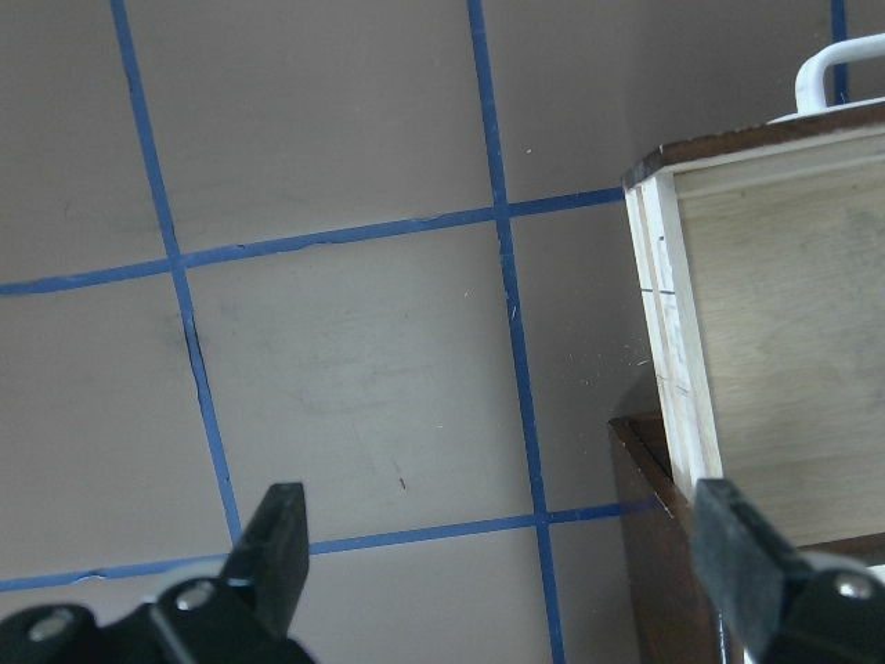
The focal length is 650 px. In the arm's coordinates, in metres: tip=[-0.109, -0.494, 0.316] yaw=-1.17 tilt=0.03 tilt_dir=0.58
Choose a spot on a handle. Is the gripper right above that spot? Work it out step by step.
Handle: pixel (864, 47)
Spot straight below the gripper: (481, 306)
Error right in the picture: about 0.176 m
Error up in the picture: about 0.139 m
Picture right, in the arm's axes = (cos(yaw), sin(yaw)) = (cos(-1.17), sin(-1.17)) = (0.390, -0.921)
Picture up, in the arm's axes = (-sin(yaw), cos(yaw)) = (0.921, 0.390)
Move = error right * picture right + error up * picture up = 0.176 * (0.390, -0.921) + 0.139 * (0.921, 0.390) = (0.197, -0.108) m
Goal = tip + move = (-0.109, -0.494) + (0.197, -0.108) = (0.088, -0.602) m
Length of the move = sqrt(0.197^2 + (-0.108)^2) = 0.225 m
Lined up (within 0.02 m)? 0.225 >= 0.02, so no
